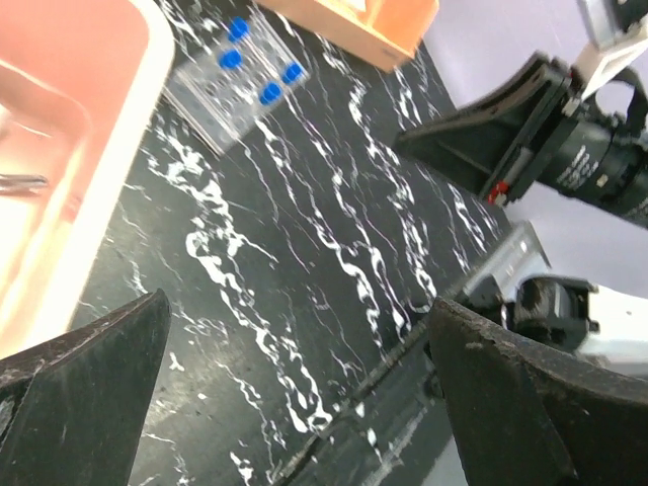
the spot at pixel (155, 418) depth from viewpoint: 31.3 centimeters
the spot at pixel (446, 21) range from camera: 70.4 centimeters
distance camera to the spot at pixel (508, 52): 67.1 centimeters
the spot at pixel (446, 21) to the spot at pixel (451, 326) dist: 70.7 centimeters
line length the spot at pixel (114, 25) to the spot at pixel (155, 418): 26.1 centimeters
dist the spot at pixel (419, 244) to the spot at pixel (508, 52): 34.3 centimeters
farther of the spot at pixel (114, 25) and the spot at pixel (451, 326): The spot at pixel (114, 25)
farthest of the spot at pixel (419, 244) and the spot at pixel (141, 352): The spot at pixel (419, 244)
